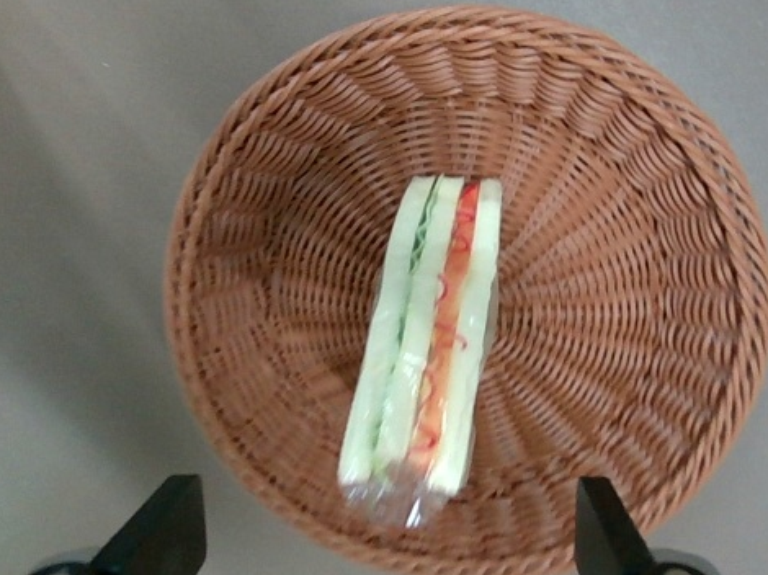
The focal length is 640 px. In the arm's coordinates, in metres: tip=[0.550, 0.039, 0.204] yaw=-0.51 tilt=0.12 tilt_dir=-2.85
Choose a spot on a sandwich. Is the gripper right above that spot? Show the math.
Sandwich: at (424, 347)
Spot straight below the gripper: (433, 343)
Offset right in the picture ~ -0.004 m
Offset up in the picture ~ -0.001 m
Picture right, in the arm's axes = (cos(yaw), sin(yaw)) = (cos(-0.51), sin(-0.51)) = (0.873, -0.488)
Picture up, in the arm's axes = (-sin(yaw), cos(yaw)) = (0.488, 0.873)
Move = offset right * picture right + offset up * picture up = -0.004 * (0.873, -0.488) + (-0.001) * (0.488, 0.873) = (-0.004, 0.001) m
Goal = tip + move = (0.550, 0.039) + (-0.004, 0.001) = (0.546, 0.040) m
Distance to move = sqrt((-0.004)**2 + 0.001**2) = 0.004 m
Lined up (within 0.02 m)? 0.004 < 0.02, so yes
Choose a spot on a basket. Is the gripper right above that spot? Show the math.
Basket: at (618, 242)
Spot straight below the gripper: (433, 343)
Offset right in the picture ~ 0.090 m
Offset up in the picture ~ 0.028 m
Picture right, in the arm's axes = (cos(yaw), sin(yaw)) = (cos(-0.51), sin(-0.51)) = (0.873, -0.488)
Picture up, in the arm's axes = (-sin(yaw), cos(yaw)) = (0.488, 0.873)
Move = offset right * picture right + offset up * picture up = 0.090 * (0.873, -0.488) + 0.028 * (0.488, 0.873) = (0.092, -0.019) m
Goal = tip + move = (0.550, 0.039) + (0.092, -0.019) = (0.642, 0.020) m
Distance to move = sqrt(0.092**2 + (-0.019)**2) = 0.094 m
Lined up (within 0.02 m)? 0.094 >= 0.02, so no
